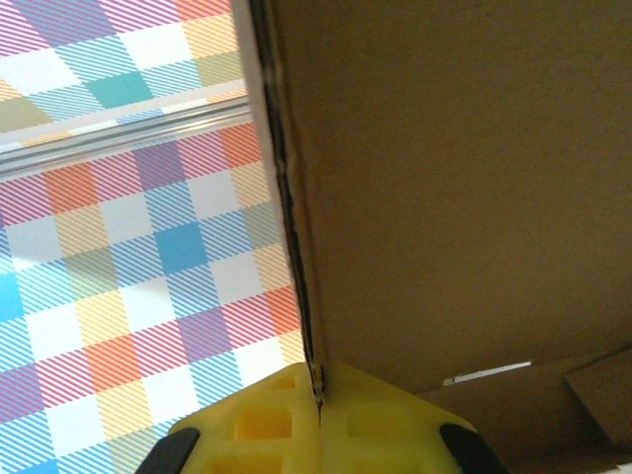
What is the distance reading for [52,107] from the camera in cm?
63.9

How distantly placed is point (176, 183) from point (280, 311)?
332mm

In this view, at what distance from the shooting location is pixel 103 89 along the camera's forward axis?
633 millimetres

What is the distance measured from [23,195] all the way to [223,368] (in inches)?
20.28

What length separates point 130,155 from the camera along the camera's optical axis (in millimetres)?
778

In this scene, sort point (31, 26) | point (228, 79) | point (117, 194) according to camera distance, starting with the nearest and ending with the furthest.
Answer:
point (31, 26) < point (228, 79) < point (117, 194)

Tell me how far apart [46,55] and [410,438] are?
26.23 inches

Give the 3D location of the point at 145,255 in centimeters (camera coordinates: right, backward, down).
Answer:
(-32.4, -75.5, 3.3)

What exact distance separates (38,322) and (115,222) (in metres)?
0.230

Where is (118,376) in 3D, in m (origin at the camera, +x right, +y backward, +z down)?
(-0.362, -0.720, 0.259)

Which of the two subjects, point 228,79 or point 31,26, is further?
point 228,79

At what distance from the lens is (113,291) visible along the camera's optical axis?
29.12 inches

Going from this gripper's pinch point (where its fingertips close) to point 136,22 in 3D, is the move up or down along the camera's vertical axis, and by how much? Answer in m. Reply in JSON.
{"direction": "up", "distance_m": 0.326}

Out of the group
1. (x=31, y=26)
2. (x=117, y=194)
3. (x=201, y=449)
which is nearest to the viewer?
(x=201, y=449)

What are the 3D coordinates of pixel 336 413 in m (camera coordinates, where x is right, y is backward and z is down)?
(0.004, -0.069, 0.031)

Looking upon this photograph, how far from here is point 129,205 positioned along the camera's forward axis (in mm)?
765

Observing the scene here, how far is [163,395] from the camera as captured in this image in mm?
723

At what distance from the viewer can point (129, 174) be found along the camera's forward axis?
30.43 inches

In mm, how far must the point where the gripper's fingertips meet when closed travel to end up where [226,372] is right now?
702

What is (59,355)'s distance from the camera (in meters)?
0.715

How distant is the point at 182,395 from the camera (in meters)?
0.726

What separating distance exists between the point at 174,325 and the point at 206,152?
0.350 metres

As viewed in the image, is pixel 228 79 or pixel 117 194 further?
pixel 117 194

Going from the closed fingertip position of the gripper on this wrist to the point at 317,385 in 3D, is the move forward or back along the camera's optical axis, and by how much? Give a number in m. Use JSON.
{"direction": "back", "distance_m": 0.017}

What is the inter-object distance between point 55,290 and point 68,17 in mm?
487

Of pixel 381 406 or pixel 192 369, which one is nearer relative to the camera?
pixel 381 406

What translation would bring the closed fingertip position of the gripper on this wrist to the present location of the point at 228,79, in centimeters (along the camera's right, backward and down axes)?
(-15.4, -61.8, -32.7)
